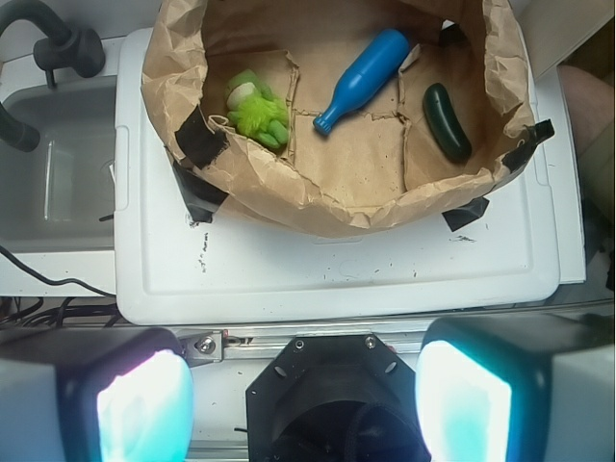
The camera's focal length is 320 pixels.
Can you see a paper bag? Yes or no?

Yes.

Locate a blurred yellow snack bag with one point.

Not found.

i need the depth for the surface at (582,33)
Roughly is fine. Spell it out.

Twenty-two centimetres.

